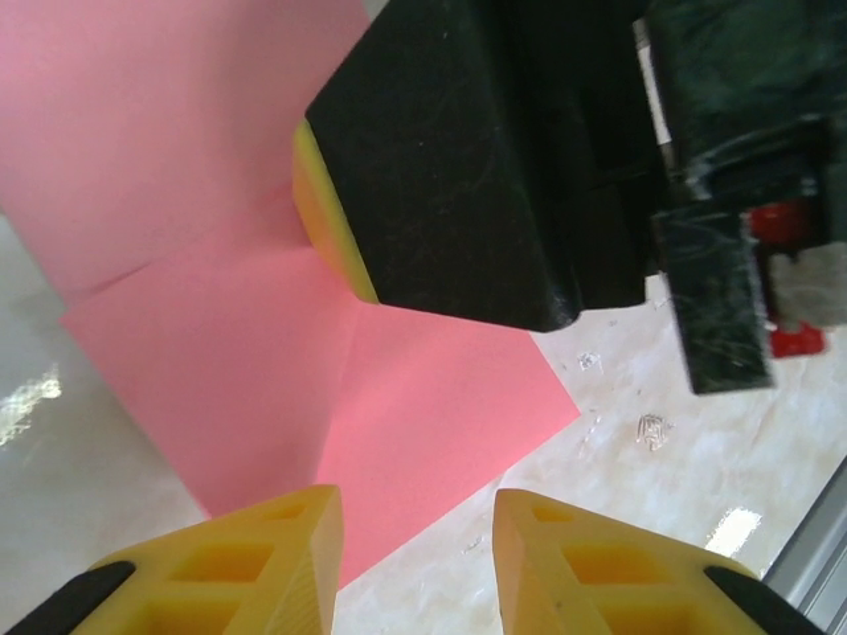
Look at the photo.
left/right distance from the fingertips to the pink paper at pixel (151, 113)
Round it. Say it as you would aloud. Left six centimetres.
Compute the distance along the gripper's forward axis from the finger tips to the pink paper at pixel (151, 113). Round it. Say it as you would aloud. Five centimetres.
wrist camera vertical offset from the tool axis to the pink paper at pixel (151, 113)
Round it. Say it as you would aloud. Up six centimetres.
